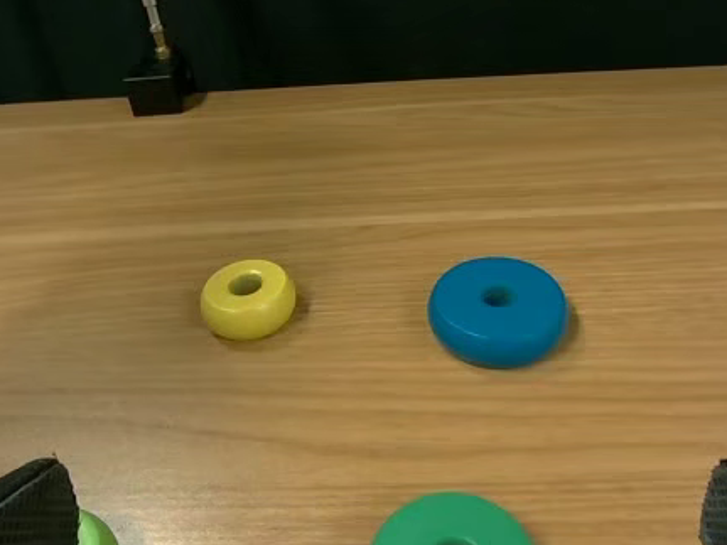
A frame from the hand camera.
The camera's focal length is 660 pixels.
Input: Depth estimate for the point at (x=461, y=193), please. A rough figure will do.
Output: Around 435mm.
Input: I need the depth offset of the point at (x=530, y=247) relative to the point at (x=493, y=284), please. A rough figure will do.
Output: Around 57mm, I think.
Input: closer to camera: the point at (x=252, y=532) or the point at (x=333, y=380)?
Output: I'd say the point at (x=252, y=532).
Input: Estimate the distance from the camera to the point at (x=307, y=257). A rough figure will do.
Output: It's about 392mm away.
